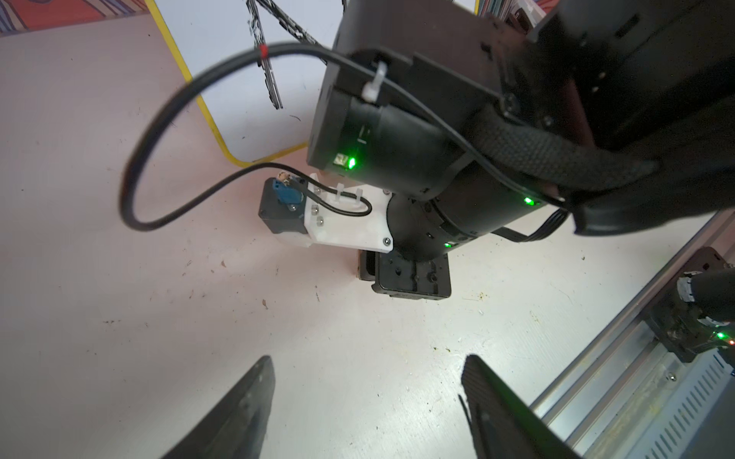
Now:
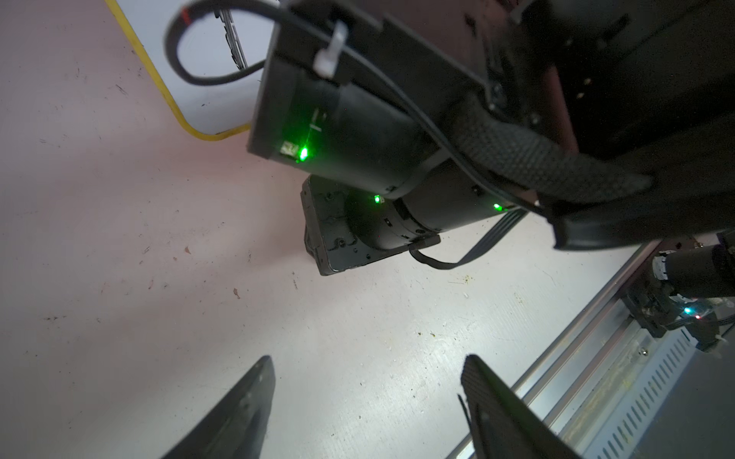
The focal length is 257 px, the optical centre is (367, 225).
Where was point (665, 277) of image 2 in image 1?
[692, 298]
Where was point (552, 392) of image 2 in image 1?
[573, 414]
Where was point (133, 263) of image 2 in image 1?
[177, 274]
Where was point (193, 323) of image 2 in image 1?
[227, 330]
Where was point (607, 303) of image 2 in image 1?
[629, 324]
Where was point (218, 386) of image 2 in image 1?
hidden
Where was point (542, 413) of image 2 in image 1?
[563, 435]
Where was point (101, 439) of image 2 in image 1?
[145, 433]
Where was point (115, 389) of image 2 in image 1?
[158, 387]
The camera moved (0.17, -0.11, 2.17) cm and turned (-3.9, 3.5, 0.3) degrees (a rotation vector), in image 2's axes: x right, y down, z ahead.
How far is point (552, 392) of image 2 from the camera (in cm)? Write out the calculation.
Same point in image 1: (573, 414)
Lens distortion: small, but non-square pixels can throw off triangulation
Depth ≈ 29.5 cm
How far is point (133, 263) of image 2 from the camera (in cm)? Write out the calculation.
Same point in image 1: (177, 274)
Lens distortion: small
With the camera's turn undone = (177, 274) rotated by (3.9, -3.5, -0.3) degrees = (154, 259)
Parallax in x = 154 - 133 = 21 px
Pixels from centre = 154 - 367 = -213 px
Depth = (focal length * move right - pixels from centre * move ahead) / parallax = (257 * 0.17 - (-213) * 2.17) / 21 = (43.69 - (-462.21)) / 21 = 505.9 / 21 = 24.1 cm
